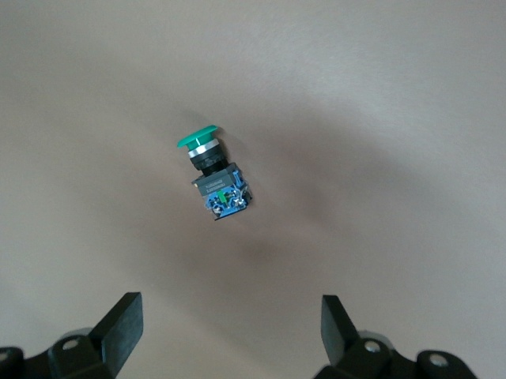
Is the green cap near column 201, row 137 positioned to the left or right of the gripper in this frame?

Left.

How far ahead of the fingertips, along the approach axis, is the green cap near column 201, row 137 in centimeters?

10.5 centimeters.

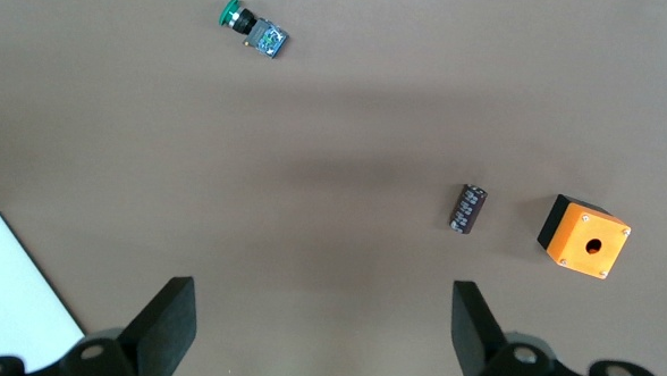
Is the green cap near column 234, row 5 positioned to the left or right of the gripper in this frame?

Left.

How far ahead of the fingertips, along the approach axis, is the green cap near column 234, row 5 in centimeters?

37.2 centimeters.

